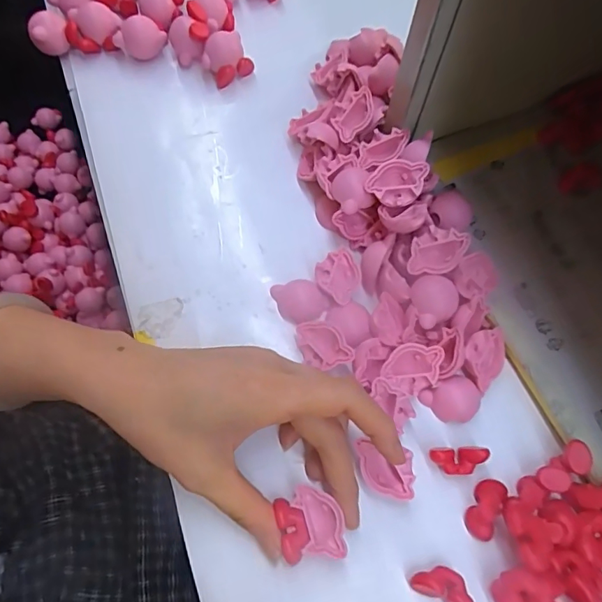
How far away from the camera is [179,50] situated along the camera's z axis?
0.370 metres

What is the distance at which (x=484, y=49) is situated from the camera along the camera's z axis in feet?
1.031

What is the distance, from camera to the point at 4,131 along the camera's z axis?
634mm

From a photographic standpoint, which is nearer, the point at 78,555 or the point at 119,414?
the point at 119,414

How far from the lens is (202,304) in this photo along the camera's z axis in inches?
11.83

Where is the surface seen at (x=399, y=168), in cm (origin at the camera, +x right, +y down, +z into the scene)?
(5.9, -7.9, 28.9)

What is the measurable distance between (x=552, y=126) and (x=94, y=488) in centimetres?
43.0

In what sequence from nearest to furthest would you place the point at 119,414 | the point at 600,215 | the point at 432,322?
the point at 119,414 → the point at 432,322 → the point at 600,215

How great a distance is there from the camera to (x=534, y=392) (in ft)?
0.905

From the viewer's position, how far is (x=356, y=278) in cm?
29.8

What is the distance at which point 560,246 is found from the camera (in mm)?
308

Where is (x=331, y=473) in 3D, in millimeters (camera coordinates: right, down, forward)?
(15, 86, 241)

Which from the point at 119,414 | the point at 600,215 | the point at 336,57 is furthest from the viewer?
the point at 336,57

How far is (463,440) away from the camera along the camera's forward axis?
27.6 cm

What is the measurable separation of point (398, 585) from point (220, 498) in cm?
10.2

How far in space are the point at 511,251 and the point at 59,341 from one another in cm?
27.0

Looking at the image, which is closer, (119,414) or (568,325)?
(119,414)

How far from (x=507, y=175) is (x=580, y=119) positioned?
7.4 centimetres

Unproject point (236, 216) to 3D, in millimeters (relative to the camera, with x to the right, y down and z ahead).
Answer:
(-44, -57, 329)

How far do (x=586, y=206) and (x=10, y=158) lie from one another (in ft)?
2.164

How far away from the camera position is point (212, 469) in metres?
0.229

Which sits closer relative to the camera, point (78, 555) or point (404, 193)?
point (404, 193)

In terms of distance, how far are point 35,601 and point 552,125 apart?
469 millimetres
